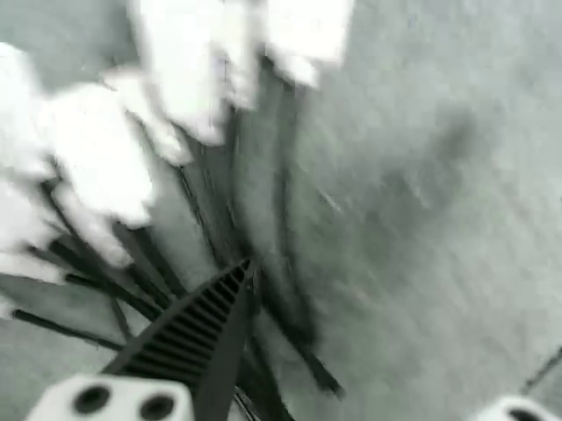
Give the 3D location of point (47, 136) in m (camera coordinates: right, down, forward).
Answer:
(-0.093, -0.030, 0.159)

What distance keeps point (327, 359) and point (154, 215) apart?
0.107 m

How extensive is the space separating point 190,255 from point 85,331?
0.067 metres

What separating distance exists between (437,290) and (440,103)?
0.083 meters

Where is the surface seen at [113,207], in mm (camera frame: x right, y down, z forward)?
(-71, -2, 170)

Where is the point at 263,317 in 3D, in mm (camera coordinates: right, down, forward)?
(-8, 50, 190)

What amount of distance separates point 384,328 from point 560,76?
132 millimetres

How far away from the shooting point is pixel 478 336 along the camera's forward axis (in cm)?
18.6

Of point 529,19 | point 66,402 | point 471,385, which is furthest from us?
point 471,385

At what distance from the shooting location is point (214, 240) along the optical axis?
0.605 feet

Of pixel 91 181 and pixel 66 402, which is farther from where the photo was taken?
pixel 91 181

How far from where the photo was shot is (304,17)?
0.145m

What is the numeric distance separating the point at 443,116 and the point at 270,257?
9.8 cm

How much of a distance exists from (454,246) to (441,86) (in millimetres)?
70

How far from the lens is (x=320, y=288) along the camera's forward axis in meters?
0.186

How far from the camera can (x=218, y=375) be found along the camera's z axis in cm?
9.1

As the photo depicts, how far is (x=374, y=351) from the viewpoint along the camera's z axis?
19.0 cm

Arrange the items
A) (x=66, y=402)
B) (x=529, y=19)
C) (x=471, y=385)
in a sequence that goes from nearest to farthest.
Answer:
(x=66, y=402) < (x=529, y=19) < (x=471, y=385)

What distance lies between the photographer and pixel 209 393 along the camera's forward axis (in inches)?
3.29

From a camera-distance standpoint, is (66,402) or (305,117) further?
(305,117)

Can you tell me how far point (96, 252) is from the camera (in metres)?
0.191

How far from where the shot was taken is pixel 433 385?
0.627 ft

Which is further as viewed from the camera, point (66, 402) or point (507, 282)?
point (507, 282)
